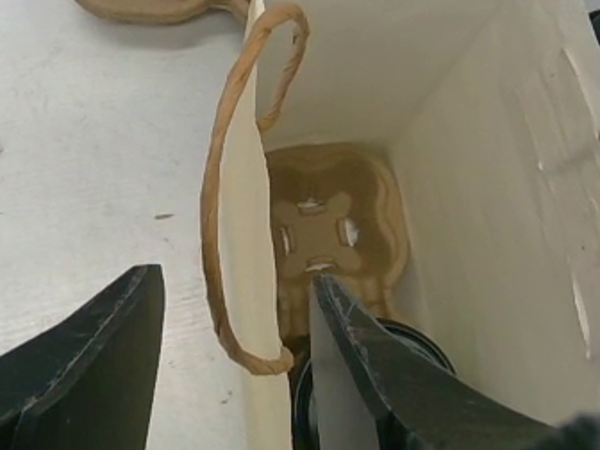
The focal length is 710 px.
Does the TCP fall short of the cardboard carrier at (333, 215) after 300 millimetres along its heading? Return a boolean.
False
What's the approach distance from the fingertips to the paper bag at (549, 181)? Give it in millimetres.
About 109 millimetres.
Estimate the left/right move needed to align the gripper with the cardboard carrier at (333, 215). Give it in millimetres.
55 millimetres to the right, roughly.
